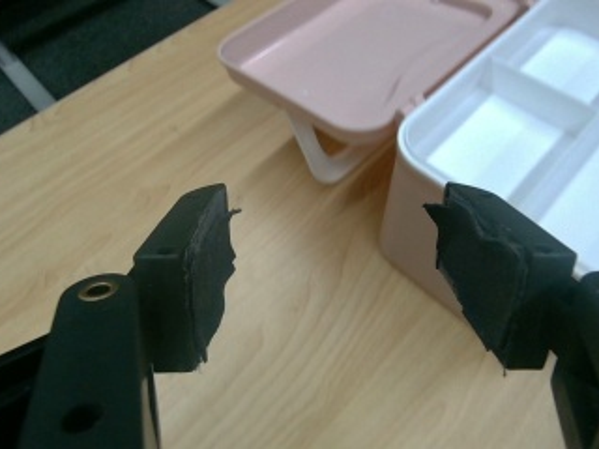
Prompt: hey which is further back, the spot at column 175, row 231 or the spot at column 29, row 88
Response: The spot at column 29, row 88

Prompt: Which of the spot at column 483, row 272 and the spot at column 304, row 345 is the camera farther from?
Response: The spot at column 304, row 345

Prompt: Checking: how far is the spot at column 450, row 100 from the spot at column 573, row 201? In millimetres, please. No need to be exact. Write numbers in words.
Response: Ninety-five millimetres

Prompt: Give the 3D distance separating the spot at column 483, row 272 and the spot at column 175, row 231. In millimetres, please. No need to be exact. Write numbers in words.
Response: Sixty-six millimetres

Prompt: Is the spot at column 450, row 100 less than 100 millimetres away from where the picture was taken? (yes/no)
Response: No

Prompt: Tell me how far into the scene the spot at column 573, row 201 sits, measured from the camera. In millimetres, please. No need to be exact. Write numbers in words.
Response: Two hundred thirty-three millimetres

